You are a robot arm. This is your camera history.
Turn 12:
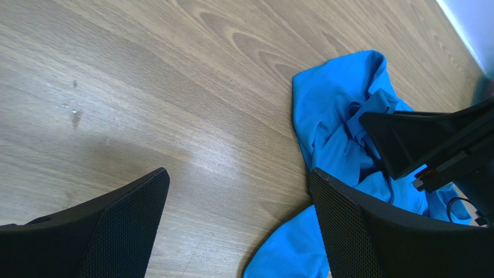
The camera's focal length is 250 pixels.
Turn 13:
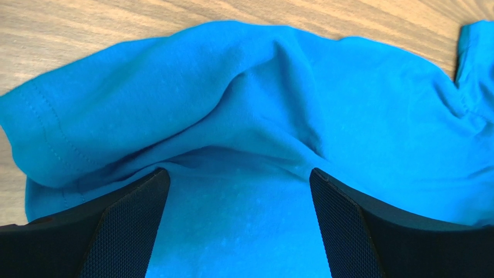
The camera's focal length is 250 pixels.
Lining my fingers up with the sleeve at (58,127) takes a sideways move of 0.09 m left.
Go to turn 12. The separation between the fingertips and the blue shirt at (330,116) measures 0.18 m.
